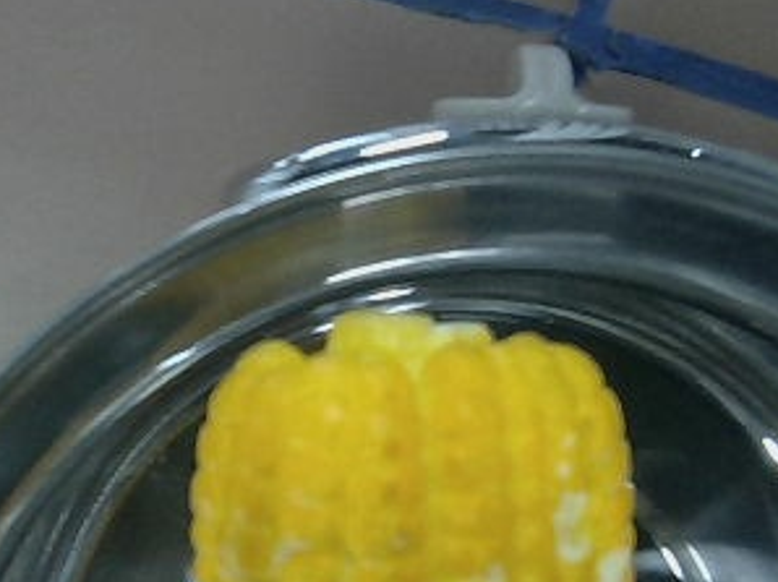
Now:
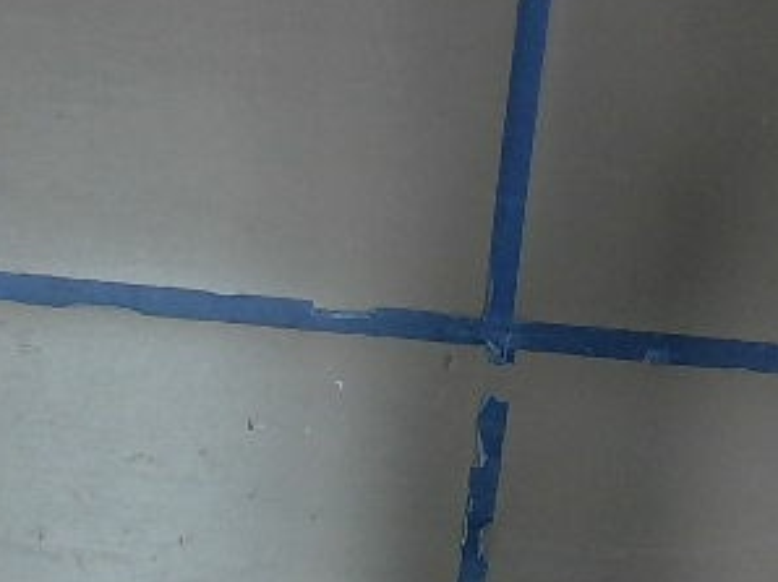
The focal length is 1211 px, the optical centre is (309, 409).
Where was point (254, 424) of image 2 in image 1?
out of view
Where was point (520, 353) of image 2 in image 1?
out of view
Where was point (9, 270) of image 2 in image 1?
out of view
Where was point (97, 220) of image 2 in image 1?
out of view
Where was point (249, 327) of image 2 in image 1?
out of view
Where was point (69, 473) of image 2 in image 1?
out of view
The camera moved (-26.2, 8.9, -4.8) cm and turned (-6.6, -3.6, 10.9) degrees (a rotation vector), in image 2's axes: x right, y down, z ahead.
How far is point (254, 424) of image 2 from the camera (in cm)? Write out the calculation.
Same point in image 1: out of view, so can't triangulate
Estimated depth ≈ 41.2 cm
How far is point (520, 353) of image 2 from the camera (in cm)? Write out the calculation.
Same point in image 1: out of view, so can't triangulate
Estimated depth ≈ 40.4 cm
